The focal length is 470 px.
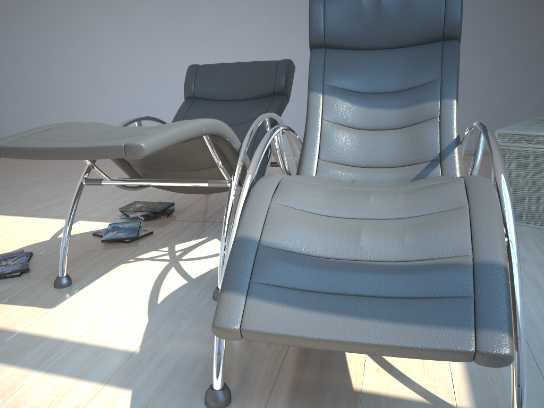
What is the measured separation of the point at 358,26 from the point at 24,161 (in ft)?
15.4

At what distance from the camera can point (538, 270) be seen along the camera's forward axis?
79.7 inches

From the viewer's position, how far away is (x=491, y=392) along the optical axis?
130 centimetres

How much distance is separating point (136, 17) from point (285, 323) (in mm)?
4867

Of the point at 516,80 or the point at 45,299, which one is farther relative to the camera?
the point at 516,80

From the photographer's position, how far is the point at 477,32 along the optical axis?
14.1 ft

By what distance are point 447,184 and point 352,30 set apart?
126 centimetres

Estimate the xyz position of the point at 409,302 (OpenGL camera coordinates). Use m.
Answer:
(0.30, -0.21, -1.03)

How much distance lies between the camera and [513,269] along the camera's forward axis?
1.18m

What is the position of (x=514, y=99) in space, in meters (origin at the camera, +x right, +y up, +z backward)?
(2.25, 0.97, -4.38)

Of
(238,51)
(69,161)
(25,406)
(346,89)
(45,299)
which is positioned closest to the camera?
(25,406)

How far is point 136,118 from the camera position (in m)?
2.66

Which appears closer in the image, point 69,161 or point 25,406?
point 25,406

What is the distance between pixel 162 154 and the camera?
216 cm

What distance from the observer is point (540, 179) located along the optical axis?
2463 mm

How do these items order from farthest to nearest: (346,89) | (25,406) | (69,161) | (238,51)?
(69,161), (238,51), (346,89), (25,406)

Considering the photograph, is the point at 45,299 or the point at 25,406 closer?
the point at 25,406

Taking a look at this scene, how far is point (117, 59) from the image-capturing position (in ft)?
17.3

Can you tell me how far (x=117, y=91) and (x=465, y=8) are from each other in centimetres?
372

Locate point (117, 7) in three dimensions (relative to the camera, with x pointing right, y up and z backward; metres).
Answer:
(-1.68, 2.12, -5.10)

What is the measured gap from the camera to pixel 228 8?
4.80 meters

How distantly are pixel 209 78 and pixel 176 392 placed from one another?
2.30 meters

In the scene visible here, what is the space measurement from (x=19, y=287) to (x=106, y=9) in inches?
156
